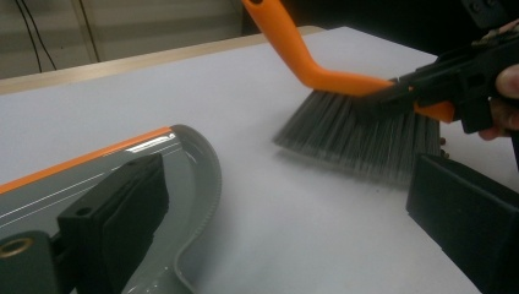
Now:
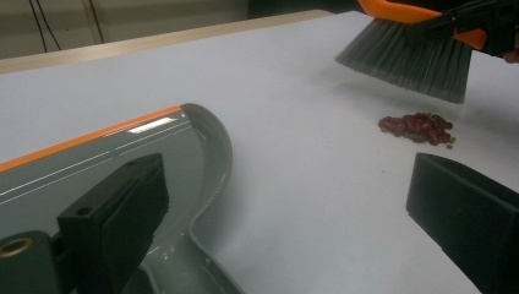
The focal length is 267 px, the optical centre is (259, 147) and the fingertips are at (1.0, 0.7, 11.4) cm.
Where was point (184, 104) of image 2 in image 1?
[174, 125]
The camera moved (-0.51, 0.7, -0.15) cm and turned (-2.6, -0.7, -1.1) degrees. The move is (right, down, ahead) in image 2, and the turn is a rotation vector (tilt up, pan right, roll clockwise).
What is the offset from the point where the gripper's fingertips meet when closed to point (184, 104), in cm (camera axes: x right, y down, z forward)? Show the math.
Same point in image 1: (174, 125)
Lens distortion: small
Corrected for the turn = (174, 125) rotated by (2.6, 0.7, 1.1) degrees = (178, 111)
Parallax in y = 111 - 104 = 7 px, too small to triangulate
Depth ≈ 25.5 cm
Right of the camera = (x - centre x) · depth / focal length = (184 - 259) · 25.5 / 267 = -7.2 cm
Down from the camera = (y - centre y) · depth / focal length = (104 - 147) · 25.5 / 267 = -4.1 cm
Offset = (right, down, depth) - fingertips = (-7.2, -4.1, 25.5) - (1.0, 0.7, 11.4) = (-8.2, -4.8, 14.1) cm
Between the fingers? no
